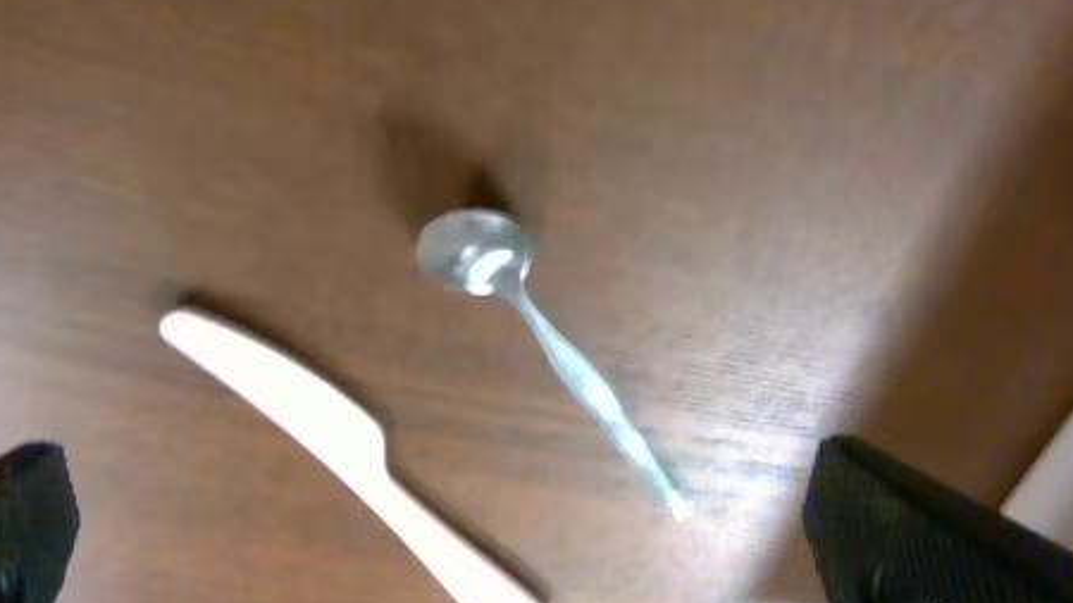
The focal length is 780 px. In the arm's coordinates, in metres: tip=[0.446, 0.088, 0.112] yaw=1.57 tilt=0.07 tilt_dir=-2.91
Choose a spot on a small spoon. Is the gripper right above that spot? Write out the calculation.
Small spoon: pixel (473, 241)
Spot straight below the gripper: (453, 168)
Offset right in the image ≈ 0.006 m
Offset up in the image ≈ -0.021 m
Image right, in the arm's axes = (cos(yaw), sin(yaw)) = (cos(1.57), sin(1.57)) = (0.001, 1.000)
Image up, in the arm's axes = (-sin(yaw), cos(yaw)) = (-1.000, 0.001)
Move = offset right · image right + offset up · image up = 0.006 · (0.001, 1.000) + (-0.021) · (-1.000, 0.001) = (0.021, 0.006) m
Target = tip + move = (0.446, 0.088) + (0.021, 0.006) = (0.467, 0.094) m
Distance to move = √(0.021² + 0.006²) = 0.022 m
Lined up (within 0.02 m)? 0.022 ≥ 0.02, so no
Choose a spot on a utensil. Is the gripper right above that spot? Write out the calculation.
Utensil: pixel (277, 384)
Spot straight below the gripper: (453, 168)
Offset right in the image ≈ -0.051 m
Offset up in the image ≈ -0.070 m
Image right, in the arm's axes = (cos(yaw), sin(yaw)) = (cos(1.57), sin(1.57)) = (0.001, 1.000)
Image up, in the arm's axes = (-sin(yaw), cos(yaw)) = (-1.000, 0.001)
Move = offset right · image right + offset up · image up = -0.051 · (0.001, 1.000) + (-0.070) · (-1.000, 0.001) = (0.070, -0.051) m
Target = tip + move = (0.446, 0.088) + (0.070, -0.051) = (0.516, 0.037) m
Distance to move = √(0.070² + (-0.051)²) = 0.087 m
Lined up (within 0.02 m)? 0.087 ≥ 0.02, so no
